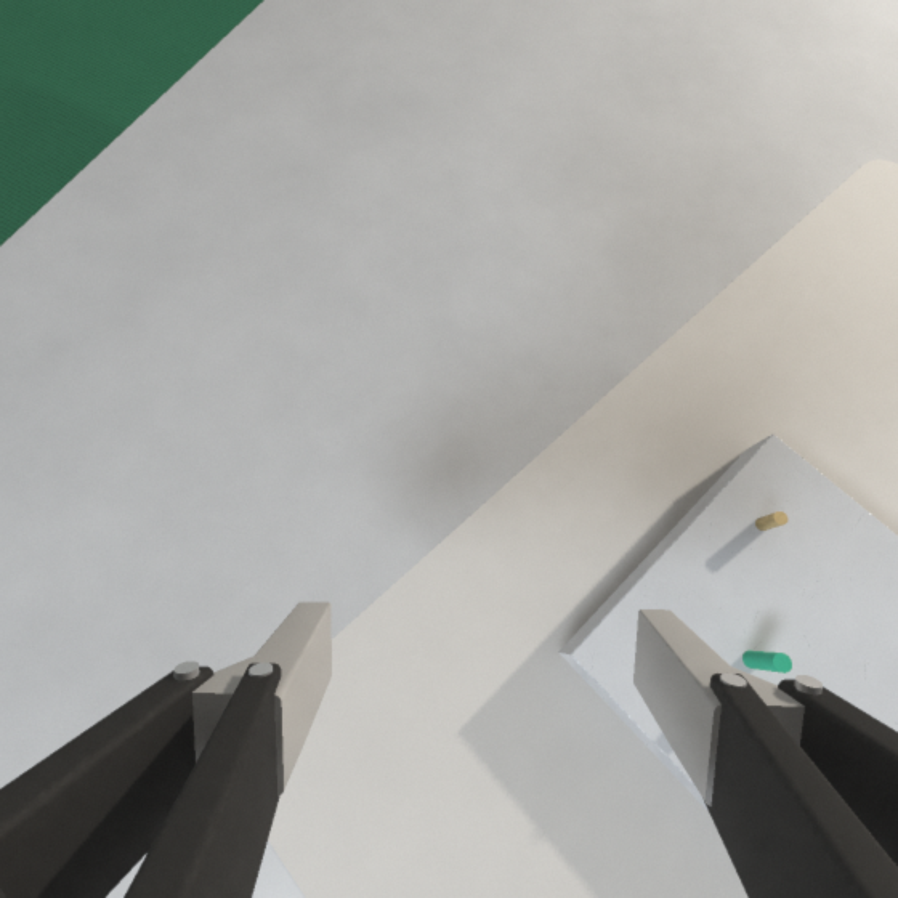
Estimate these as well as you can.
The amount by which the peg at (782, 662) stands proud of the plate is 2.1 centimetres.
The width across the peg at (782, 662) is 0.7 centimetres.
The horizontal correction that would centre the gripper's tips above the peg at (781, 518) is 13.4 centimetres.
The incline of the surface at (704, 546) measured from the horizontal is 0°.
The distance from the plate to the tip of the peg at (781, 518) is 1.4 centimetres.
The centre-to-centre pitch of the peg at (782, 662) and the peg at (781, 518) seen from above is 5.6 centimetres.
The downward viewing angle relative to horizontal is 71°.
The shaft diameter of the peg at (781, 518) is 0.6 centimetres.
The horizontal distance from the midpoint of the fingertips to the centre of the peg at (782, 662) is 11.1 centimetres.
